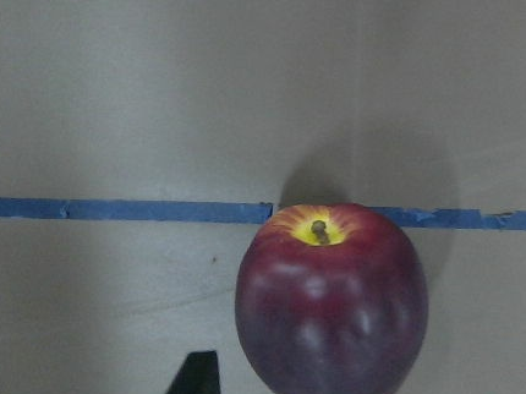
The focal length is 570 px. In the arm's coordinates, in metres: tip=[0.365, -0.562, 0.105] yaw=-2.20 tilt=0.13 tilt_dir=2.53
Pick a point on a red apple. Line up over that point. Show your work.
Red apple: pixel (332, 296)
Going straight down, the gripper lands at: (378, 286)
Offset right in the picture ≈ -0.017 m
Offset up in the picture ≈ -0.002 m
Picture right, in the arm's axes = (cos(yaw), sin(yaw)) = (cos(-2.20), sin(-2.20)) = (-0.589, -0.808)
Picture up, in the arm's axes = (-sin(yaw), cos(yaw)) = (0.808, -0.589)
Move = offset right × picture right + offset up × picture up = -0.017 × (-0.589, -0.808) + (-0.002) × (0.808, -0.589) = (0.008, 0.015) m
New position = tip + move = (0.365, -0.562) + (0.008, 0.015) = (0.373, -0.547) m
Length of the move = √(0.008² + 0.015²) = 0.017 m
Already lined up (within 0.02 m)? 0.017 < 0.02, so yes
